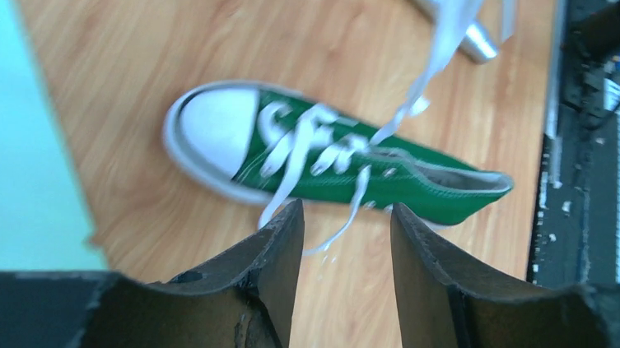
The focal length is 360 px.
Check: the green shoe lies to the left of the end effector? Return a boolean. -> true
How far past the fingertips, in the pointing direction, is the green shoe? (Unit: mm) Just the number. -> 90
